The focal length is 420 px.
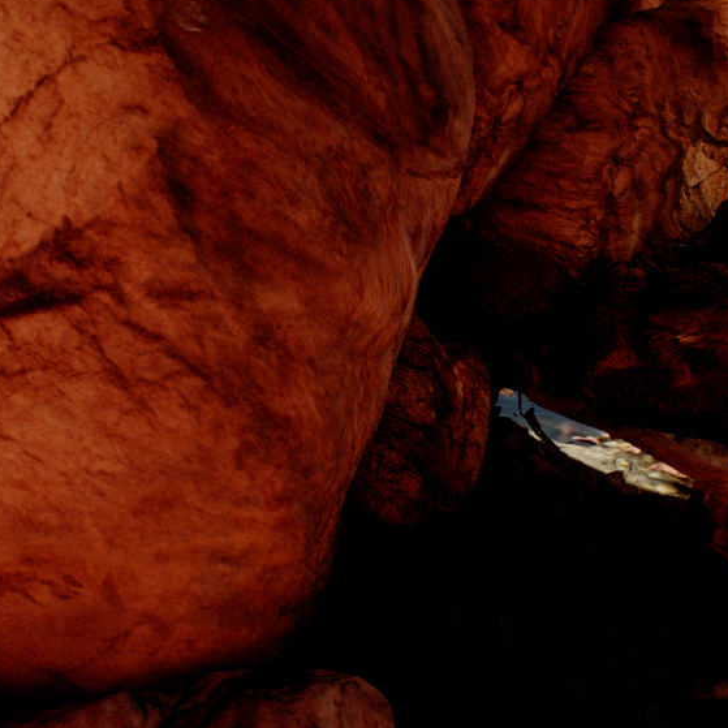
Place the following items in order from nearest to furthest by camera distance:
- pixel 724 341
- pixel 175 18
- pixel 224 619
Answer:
pixel 175 18, pixel 224 619, pixel 724 341

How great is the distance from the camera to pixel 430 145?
10126 millimetres

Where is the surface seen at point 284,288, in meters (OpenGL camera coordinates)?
(-1.41, 1.34, -7.19)

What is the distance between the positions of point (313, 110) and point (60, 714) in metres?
10.5

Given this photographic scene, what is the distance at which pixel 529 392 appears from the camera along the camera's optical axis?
19.8 m

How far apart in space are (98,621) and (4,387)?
3860 mm

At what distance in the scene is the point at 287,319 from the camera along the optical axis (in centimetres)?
729

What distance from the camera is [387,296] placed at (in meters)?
8.85

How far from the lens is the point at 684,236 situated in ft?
58.2

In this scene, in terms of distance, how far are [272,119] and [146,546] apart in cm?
723

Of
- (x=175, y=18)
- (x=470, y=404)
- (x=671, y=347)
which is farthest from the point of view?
(x=470, y=404)

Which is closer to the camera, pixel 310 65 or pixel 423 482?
pixel 310 65

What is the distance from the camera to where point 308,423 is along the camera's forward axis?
7.30m

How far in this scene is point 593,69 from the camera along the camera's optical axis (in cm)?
1510

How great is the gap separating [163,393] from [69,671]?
4427 mm

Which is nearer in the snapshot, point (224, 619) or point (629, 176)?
point (224, 619)

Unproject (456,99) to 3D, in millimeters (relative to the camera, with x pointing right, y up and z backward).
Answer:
(2372, 6863, -10592)

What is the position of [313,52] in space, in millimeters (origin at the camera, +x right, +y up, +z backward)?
(-1019, 6178, -7936)

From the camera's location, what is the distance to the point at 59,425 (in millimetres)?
5884

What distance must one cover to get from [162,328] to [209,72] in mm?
4131

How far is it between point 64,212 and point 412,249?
22.9 feet

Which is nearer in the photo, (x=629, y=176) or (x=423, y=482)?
(x=423, y=482)

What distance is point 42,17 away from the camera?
18.9 ft
